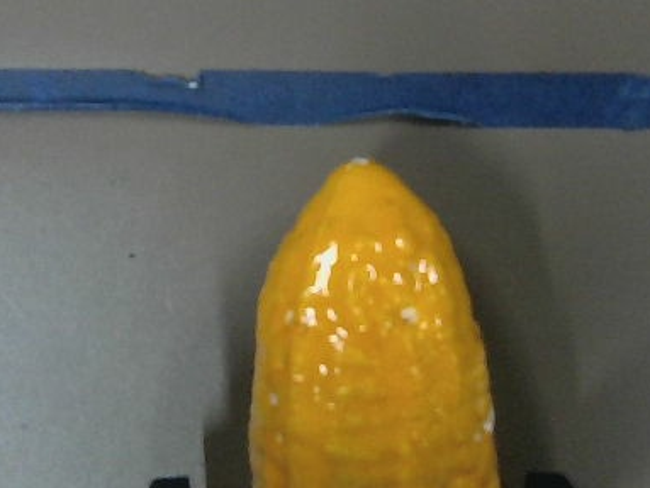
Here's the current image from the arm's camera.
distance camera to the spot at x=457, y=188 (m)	0.145
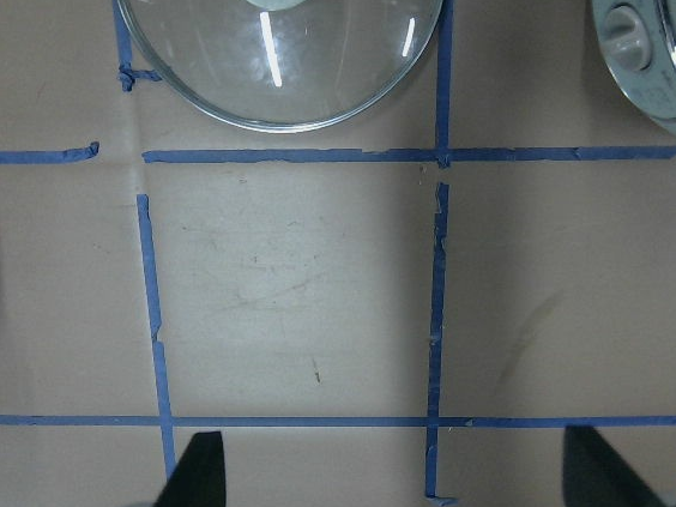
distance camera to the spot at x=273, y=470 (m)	0.522
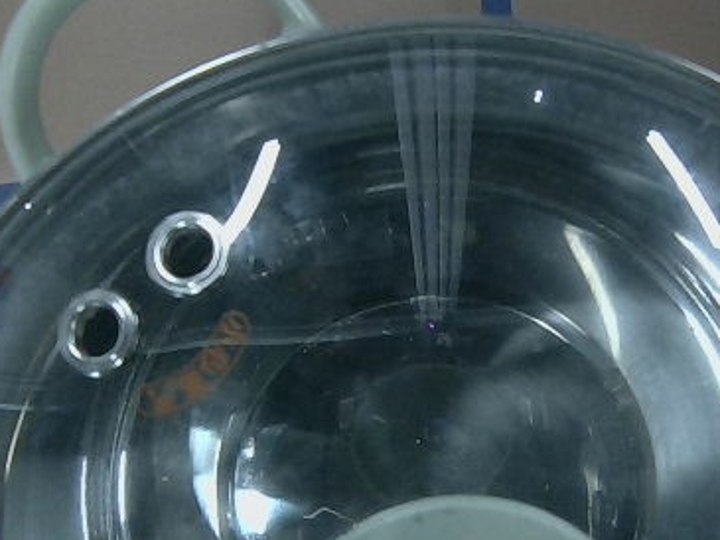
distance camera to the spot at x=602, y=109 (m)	0.190
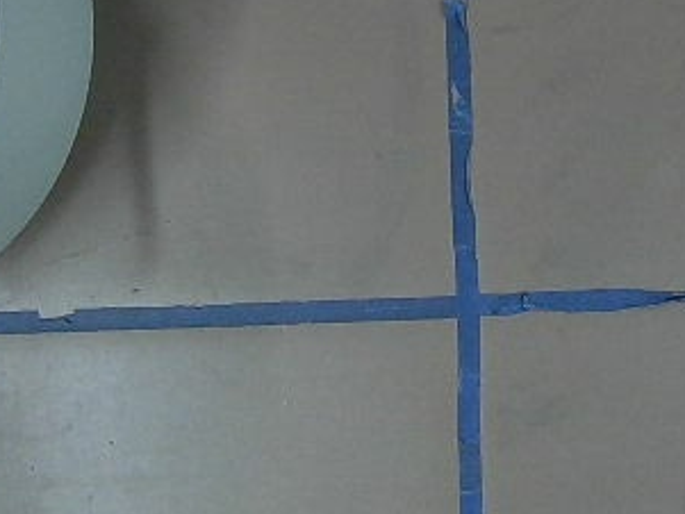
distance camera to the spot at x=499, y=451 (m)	0.474
